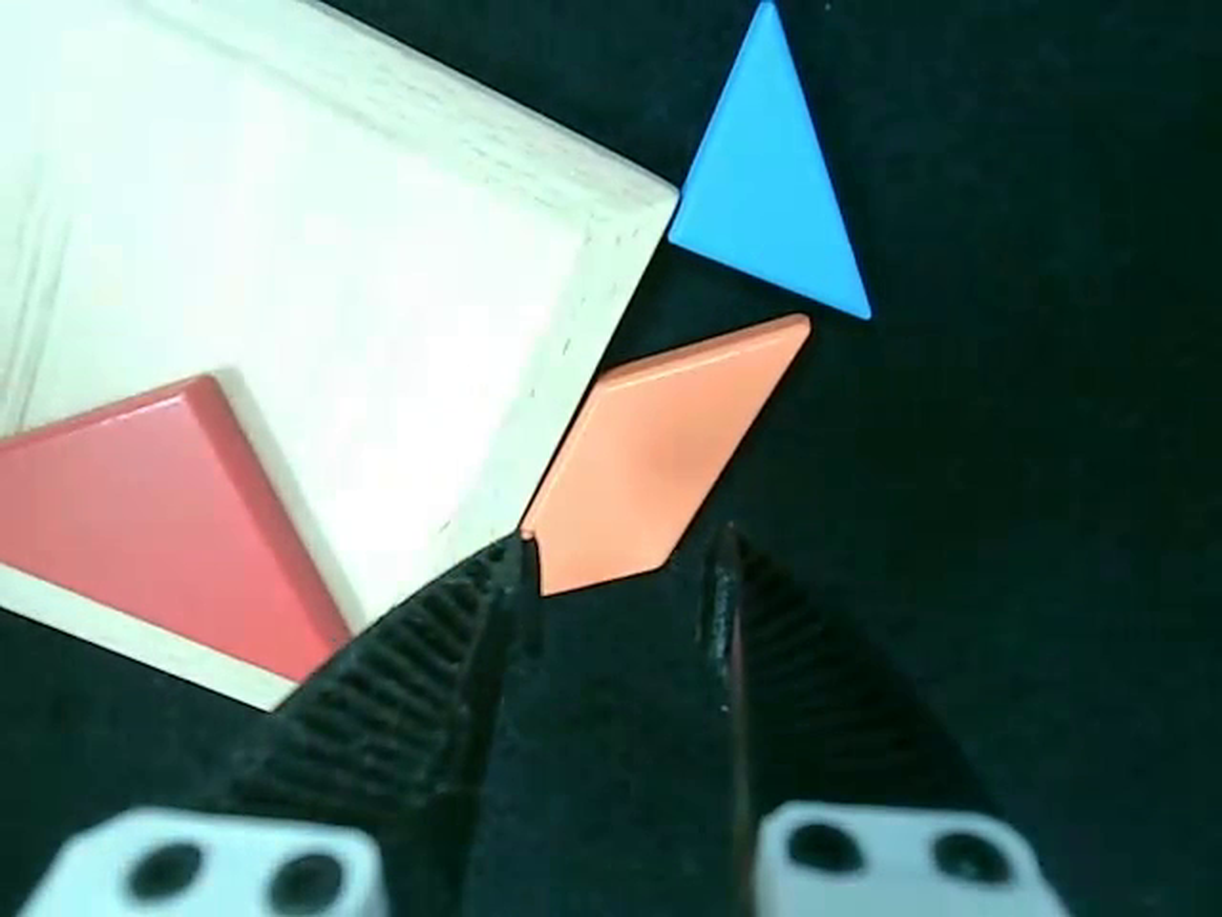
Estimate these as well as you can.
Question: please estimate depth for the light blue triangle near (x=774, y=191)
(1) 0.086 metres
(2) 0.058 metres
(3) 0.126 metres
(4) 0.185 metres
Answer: 3

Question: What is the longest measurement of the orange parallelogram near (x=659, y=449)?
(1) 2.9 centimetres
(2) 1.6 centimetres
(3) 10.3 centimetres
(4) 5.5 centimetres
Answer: 4

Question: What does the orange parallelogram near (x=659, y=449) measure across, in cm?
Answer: 2.6 centimetres

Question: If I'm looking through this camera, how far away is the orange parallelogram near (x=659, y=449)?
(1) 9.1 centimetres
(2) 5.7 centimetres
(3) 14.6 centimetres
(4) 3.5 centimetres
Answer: 3

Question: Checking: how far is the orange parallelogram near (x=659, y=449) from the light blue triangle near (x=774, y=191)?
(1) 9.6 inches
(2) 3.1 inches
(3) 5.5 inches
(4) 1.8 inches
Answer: 4

